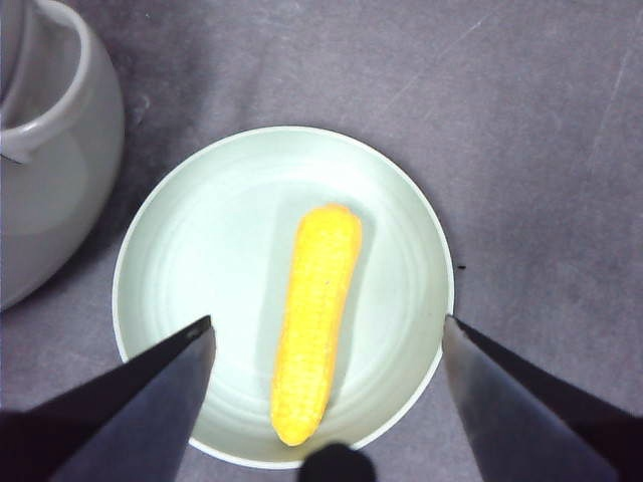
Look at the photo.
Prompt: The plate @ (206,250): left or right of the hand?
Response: Left

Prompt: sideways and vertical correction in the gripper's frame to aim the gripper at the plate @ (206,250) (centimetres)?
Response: Left 8.0 cm, down 4.1 cm

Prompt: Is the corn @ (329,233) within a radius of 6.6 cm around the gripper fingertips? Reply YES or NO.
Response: NO

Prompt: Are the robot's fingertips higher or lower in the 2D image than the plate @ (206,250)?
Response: Lower

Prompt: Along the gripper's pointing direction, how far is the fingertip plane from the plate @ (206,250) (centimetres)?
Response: 15.7 cm

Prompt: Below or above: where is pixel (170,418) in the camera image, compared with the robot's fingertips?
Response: Below

